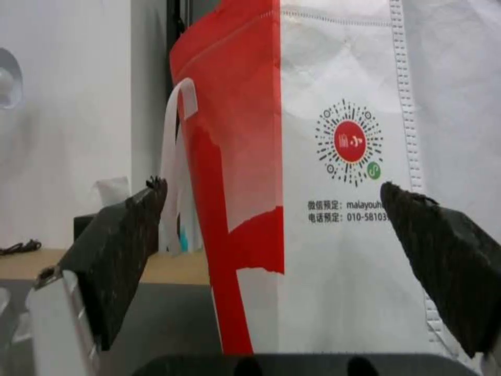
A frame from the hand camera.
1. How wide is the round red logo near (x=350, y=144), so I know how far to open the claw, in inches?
0.9 in or so.
